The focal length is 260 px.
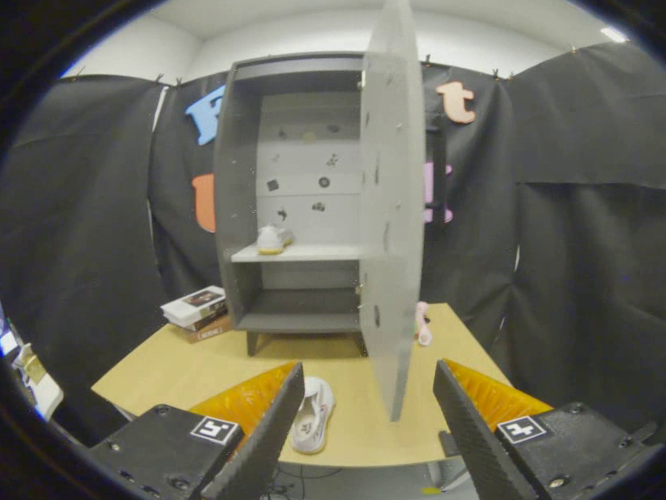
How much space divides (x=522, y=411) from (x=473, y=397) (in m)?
0.025

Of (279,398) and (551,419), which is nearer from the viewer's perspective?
(551,419)

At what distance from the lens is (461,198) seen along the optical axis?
52.3 cm

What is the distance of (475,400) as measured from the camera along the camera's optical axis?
80 millimetres

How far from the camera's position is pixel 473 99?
46.3 centimetres

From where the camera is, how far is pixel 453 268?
55.0 centimetres

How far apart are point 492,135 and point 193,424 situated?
69.6cm

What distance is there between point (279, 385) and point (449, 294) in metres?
0.543

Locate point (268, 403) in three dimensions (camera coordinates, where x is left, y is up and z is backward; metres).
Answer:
(0.029, -0.072, -0.091)

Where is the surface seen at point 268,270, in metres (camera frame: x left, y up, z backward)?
(0.119, -0.041, -0.475)

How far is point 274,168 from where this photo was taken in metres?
0.419

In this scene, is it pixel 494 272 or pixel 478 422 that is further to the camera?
pixel 494 272

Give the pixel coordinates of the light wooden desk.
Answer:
(179,369)

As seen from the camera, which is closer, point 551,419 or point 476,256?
point 551,419

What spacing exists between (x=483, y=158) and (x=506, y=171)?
0.214 feet

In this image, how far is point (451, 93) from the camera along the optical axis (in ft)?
1.546

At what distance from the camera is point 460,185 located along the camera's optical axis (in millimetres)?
513

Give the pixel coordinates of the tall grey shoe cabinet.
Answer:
(292,204)

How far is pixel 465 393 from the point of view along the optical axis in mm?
88
